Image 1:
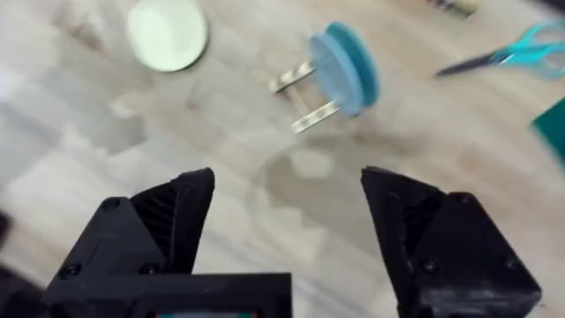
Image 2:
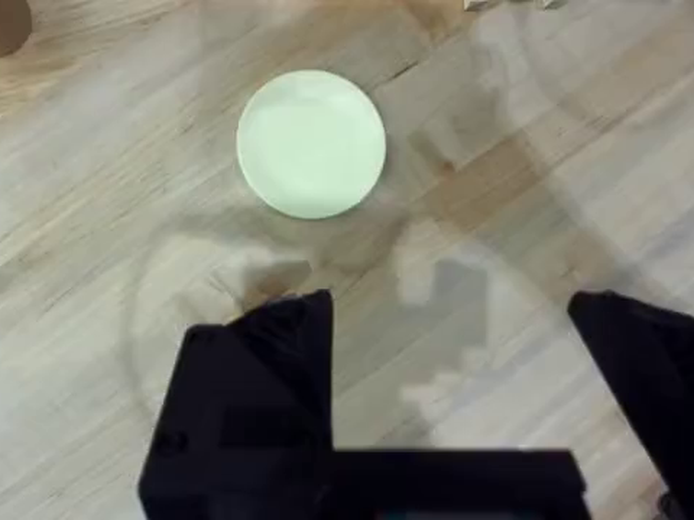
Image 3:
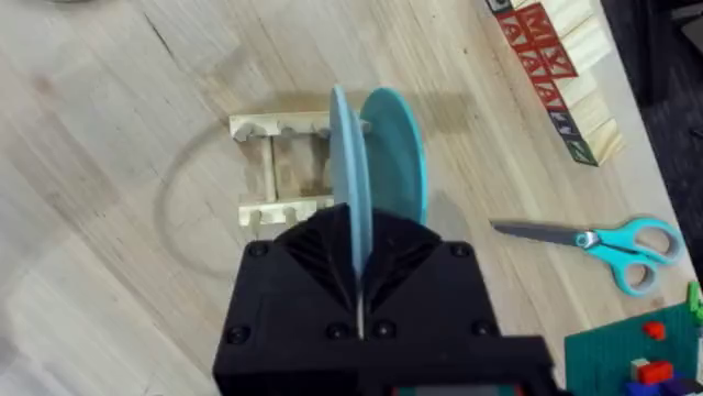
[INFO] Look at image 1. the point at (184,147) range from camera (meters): 0.48
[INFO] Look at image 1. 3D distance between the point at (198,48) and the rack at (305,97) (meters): 0.17
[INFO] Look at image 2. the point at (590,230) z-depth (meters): 0.44
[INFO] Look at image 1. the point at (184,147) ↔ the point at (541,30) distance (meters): 0.55
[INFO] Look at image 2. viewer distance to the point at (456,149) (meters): 0.43
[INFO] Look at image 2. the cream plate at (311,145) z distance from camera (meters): 0.41
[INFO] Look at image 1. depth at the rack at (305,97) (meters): 0.48
